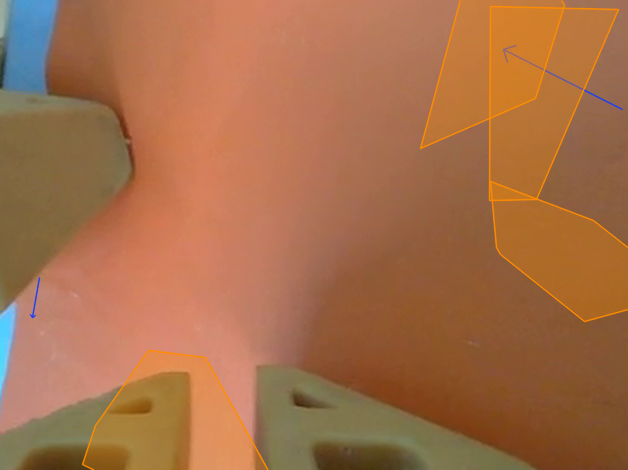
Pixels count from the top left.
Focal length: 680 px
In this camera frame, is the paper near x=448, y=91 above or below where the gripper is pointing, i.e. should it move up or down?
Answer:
up
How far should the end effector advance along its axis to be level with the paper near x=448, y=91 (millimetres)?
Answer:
8 mm
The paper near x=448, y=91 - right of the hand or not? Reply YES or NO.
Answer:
YES
